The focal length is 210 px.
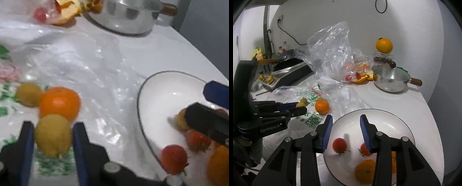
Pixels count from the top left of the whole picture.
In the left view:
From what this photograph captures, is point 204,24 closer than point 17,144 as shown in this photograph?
No

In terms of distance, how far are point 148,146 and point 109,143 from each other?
0.140ft

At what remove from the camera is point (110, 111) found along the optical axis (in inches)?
8.34

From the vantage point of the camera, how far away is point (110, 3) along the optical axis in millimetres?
329

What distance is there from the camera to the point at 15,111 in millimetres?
186

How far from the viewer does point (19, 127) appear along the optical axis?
176 mm

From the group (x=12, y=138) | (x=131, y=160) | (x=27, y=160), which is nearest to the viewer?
(x=27, y=160)

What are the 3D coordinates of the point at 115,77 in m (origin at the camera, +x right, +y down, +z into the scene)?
(0.001, -0.018, 0.243)

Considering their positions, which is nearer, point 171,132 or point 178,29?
point 171,132

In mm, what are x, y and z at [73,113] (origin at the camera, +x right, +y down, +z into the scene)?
(-35, 18, 179)

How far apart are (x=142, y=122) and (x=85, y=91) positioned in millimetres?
68

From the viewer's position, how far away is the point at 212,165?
0.189 metres

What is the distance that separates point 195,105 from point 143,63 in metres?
0.195

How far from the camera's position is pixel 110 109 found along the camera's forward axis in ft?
0.700

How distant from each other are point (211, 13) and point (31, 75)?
0.559 m

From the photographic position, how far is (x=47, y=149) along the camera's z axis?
108 mm

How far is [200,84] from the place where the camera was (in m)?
0.278
